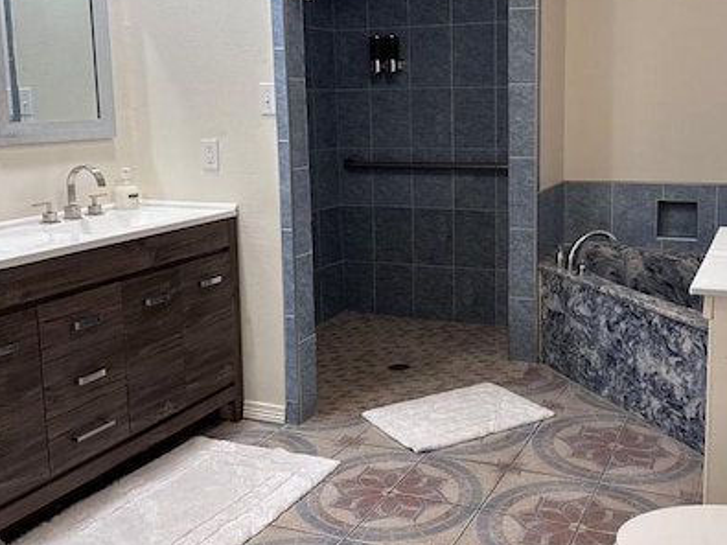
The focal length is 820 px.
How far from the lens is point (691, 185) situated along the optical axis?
3746mm

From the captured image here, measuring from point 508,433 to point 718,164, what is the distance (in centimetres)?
172

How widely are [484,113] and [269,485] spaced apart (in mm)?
2316

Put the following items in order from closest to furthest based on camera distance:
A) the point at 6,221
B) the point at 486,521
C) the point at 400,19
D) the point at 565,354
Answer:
the point at 486,521 < the point at 6,221 < the point at 565,354 < the point at 400,19

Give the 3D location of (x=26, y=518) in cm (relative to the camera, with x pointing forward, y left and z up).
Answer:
(247, 95, -69)

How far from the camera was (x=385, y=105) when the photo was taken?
4.42 meters

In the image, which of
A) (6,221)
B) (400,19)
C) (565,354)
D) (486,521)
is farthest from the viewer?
(400,19)

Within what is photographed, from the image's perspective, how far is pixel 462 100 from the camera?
13.9 ft

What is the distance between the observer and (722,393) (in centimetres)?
192

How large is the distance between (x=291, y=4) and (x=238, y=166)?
0.62 metres

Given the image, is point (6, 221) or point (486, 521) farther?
point (6, 221)

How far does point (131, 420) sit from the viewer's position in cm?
274

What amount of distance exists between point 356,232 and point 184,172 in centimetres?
163

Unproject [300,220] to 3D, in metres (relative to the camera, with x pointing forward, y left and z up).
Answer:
(3.02, 0.23, 0.19)

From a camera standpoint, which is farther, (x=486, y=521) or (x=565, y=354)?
(x=565, y=354)

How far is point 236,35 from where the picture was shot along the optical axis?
2942 mm

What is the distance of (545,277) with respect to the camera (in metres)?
3.55

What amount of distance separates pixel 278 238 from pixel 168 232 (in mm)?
420

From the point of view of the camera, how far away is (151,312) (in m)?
2.76

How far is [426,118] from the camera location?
433cm

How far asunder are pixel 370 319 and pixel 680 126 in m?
1.95

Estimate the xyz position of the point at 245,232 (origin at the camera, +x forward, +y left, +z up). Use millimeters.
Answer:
(3102, 436, 151)
